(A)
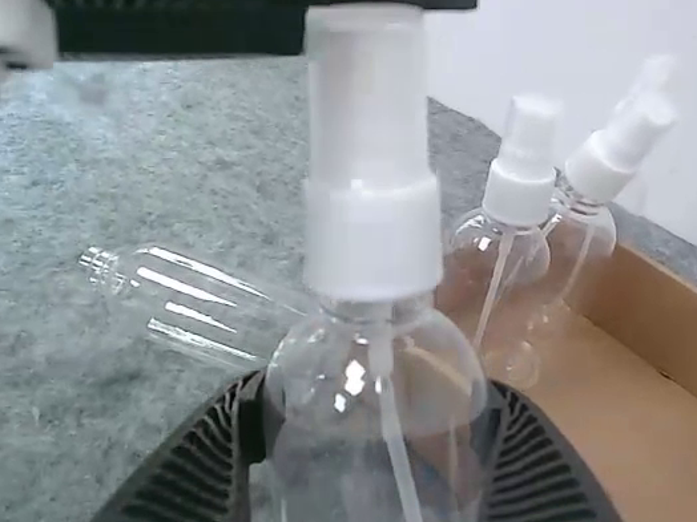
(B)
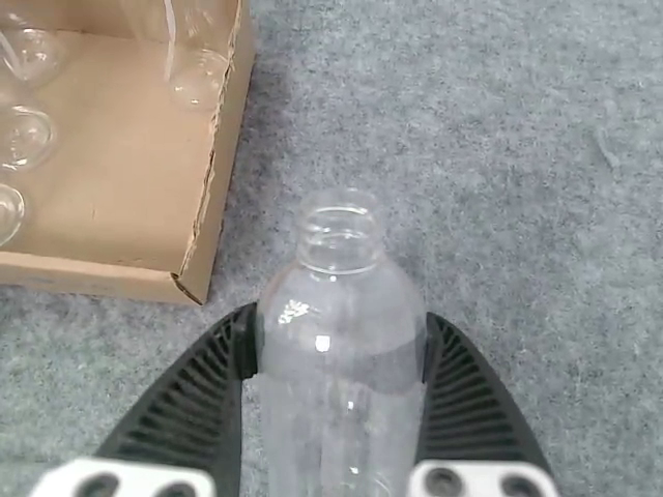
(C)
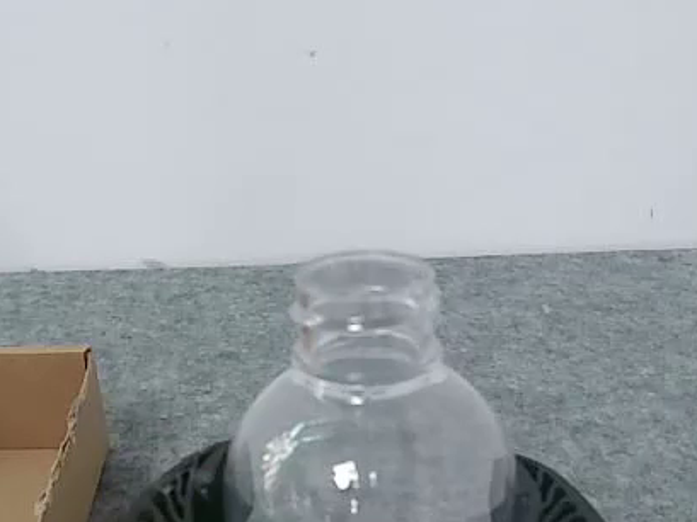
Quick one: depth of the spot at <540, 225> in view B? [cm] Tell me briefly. 26.4 centimetres or so.
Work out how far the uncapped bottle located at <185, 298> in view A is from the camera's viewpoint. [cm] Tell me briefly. Maybe 31.4 centimetres.
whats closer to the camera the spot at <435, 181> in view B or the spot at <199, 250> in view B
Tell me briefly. That's the spot at <199, 250> in view B.
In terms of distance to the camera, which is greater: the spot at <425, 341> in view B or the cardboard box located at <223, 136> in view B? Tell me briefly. the cardboard box located at <223, 136> in view B
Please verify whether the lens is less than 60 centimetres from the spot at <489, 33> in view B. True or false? True
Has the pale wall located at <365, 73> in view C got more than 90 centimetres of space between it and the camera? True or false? False
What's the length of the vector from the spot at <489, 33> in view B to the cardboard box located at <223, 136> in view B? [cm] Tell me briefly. It comes to 20.1 centimetres.
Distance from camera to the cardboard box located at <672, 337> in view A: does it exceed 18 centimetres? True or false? True
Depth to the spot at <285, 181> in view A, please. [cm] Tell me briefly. Depth: 42.1 centimetres.
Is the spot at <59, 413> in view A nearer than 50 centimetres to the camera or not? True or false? True
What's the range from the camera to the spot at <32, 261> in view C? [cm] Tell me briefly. The depth is 49.9 centimetres.
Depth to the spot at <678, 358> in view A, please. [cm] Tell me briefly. The camera is 32.3 centimetres from the spot at <678, 358> in view A.
